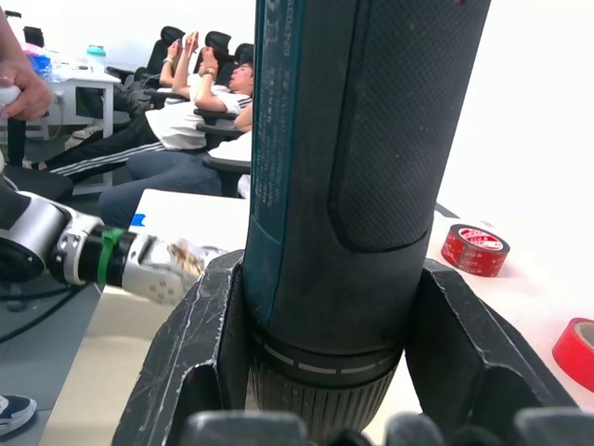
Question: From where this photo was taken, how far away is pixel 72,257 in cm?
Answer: 31.5 cm

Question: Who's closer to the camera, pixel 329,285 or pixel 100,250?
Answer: pixel 329,285

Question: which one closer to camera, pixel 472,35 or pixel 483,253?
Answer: pixel 472,35

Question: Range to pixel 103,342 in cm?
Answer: 34.7 cm

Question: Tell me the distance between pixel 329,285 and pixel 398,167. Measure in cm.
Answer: 2.3 cm

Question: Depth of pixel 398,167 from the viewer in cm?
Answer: 5.8 cm

